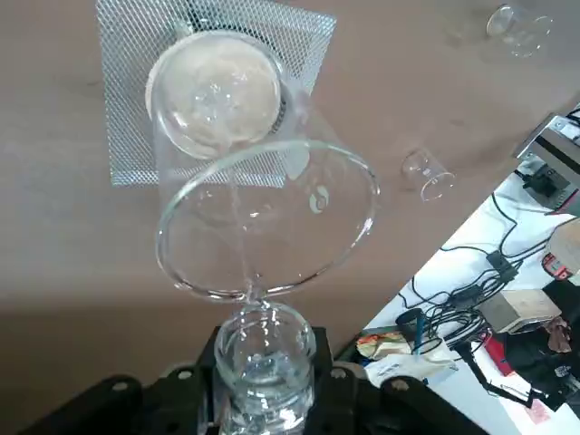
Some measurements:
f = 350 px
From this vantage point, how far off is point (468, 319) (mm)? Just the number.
1128
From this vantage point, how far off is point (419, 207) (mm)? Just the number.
604
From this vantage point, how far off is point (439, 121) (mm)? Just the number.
472
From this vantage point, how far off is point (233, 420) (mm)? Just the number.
124
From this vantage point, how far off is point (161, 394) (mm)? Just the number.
98
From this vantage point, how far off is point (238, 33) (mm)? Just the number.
189
